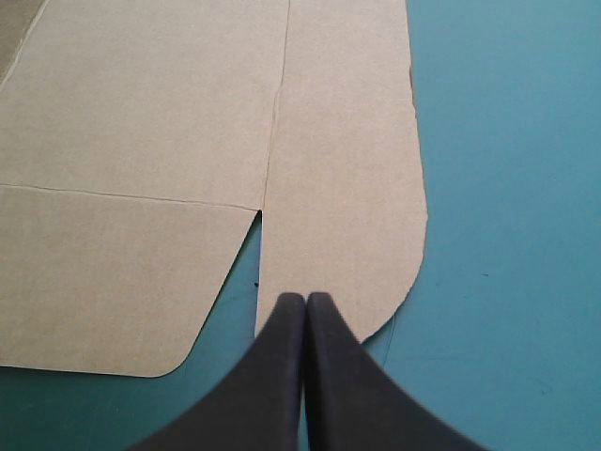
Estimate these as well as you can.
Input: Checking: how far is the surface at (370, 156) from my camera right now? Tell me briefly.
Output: About 28.5 centimetres from the camera.
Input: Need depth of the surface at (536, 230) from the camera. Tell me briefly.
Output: The surface at (536, 230) sits about 27.3 centimetres away.
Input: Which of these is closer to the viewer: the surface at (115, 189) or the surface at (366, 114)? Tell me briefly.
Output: I'd say the surface at (115, 189).
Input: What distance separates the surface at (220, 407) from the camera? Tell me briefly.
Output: Roughly 7.0 centimetres from the viewpoint.
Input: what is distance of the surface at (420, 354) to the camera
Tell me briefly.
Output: 22.8 centimetres, roughly.
